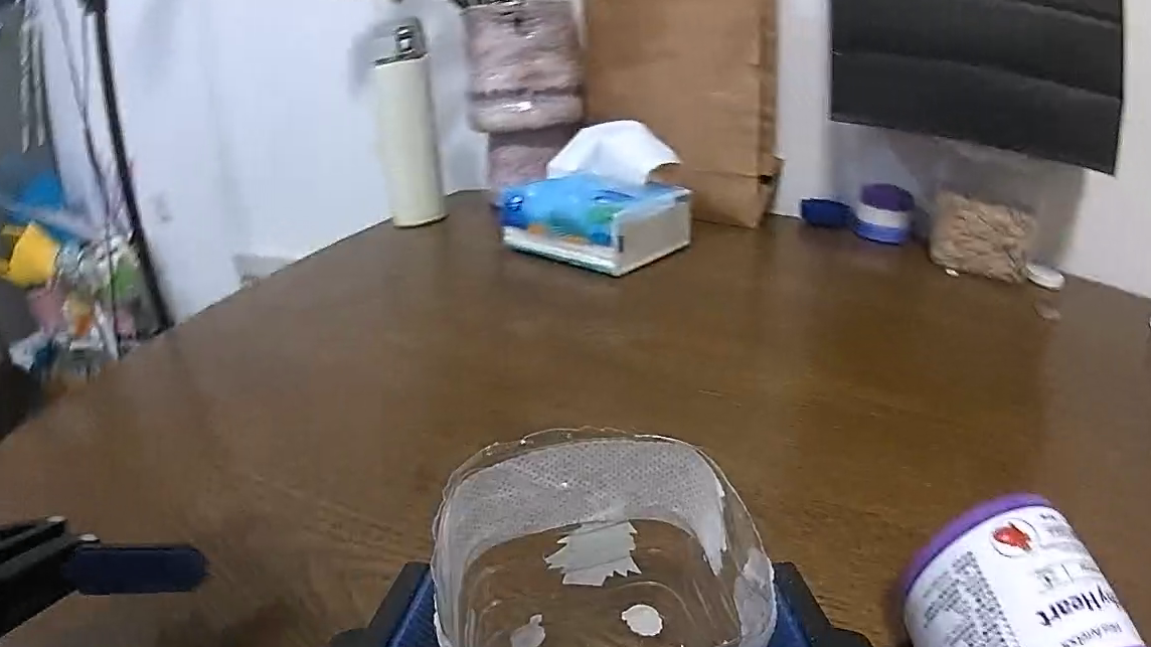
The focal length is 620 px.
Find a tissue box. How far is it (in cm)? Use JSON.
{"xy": [584, 218], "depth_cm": 46.1}
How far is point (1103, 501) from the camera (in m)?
0.23
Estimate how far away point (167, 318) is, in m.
0.80
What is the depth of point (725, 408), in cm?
31.3
